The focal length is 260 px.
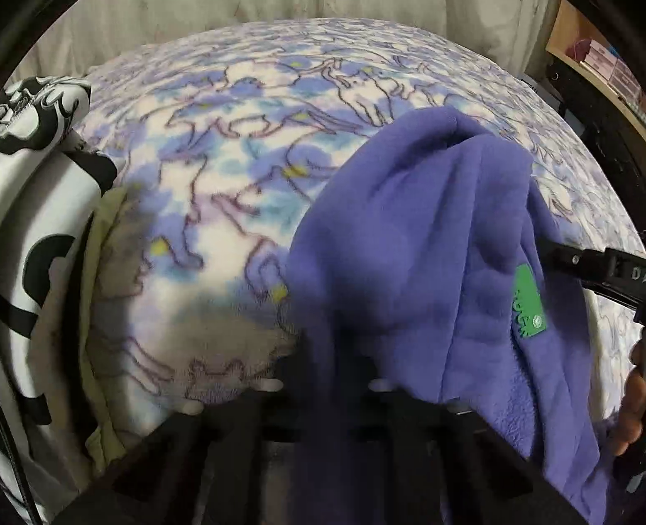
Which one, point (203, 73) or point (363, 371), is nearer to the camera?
point (363, 371)

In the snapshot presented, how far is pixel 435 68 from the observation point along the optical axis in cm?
30.5

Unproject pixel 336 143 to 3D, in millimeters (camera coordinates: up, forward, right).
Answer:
(89, 176, 10)

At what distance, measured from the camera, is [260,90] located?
20.5 centimetres

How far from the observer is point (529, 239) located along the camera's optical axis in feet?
0.395

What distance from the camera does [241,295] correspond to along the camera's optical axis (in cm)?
12.1

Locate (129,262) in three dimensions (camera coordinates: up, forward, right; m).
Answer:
(0.001, 0.123, -0.118)

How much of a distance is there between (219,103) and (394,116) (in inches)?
6.43

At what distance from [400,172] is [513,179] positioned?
54 mm

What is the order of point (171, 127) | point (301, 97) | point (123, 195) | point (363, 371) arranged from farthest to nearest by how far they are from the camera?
point (301, 97) → point (171, 127) → point (123, 195) → point (363, 371)

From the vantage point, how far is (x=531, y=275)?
114 mm

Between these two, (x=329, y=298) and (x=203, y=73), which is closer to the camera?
(x=329, y=298)

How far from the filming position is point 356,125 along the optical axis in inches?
7.47

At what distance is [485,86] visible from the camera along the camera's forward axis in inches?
12.35

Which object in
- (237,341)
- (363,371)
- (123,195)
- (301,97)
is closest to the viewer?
(363,371)

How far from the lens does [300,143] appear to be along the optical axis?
0.565 ft

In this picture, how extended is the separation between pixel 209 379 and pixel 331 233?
0.087 m

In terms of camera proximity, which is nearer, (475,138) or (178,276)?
(475,138)

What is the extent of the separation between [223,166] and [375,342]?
0.145 meters

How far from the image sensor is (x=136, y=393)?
93mm

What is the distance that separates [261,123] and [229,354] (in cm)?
17.1

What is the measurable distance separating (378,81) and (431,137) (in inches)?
8.03

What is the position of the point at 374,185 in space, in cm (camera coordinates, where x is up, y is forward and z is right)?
(3.2, 10.1, 2.1)
